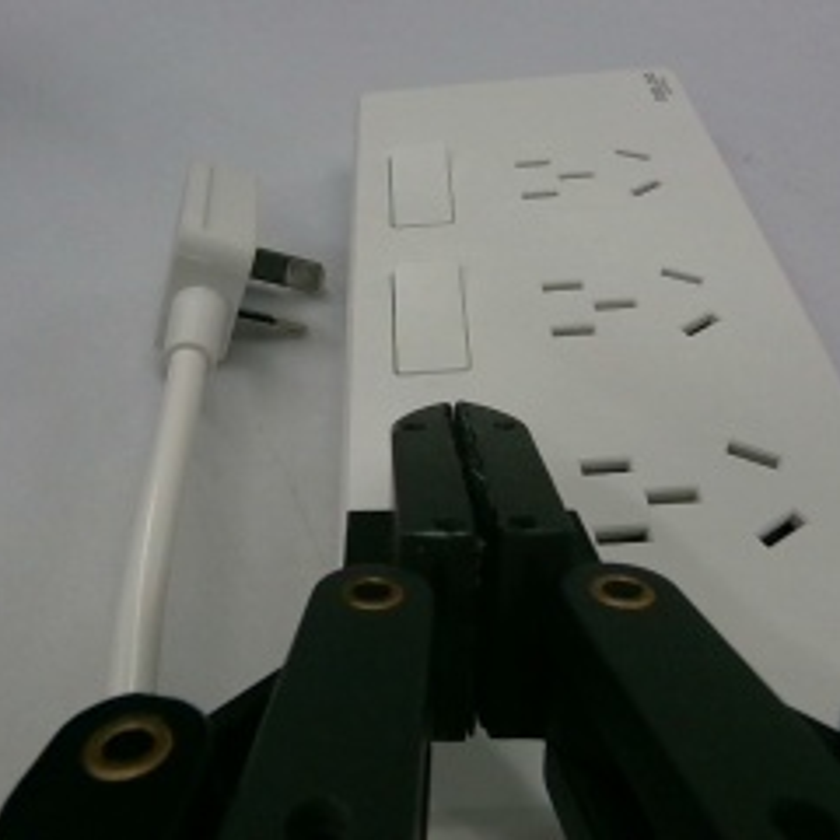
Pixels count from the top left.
Query: The white switch seen at (432, 348) width?
Result: 1.3 cm
Query: How far is the white switch seen at (432, 348) from the white plastic three-outlet power strip seen at (572, 295)?
a. 3.0 cm b. 6.4 cm c. 1.4 cm
Result: a
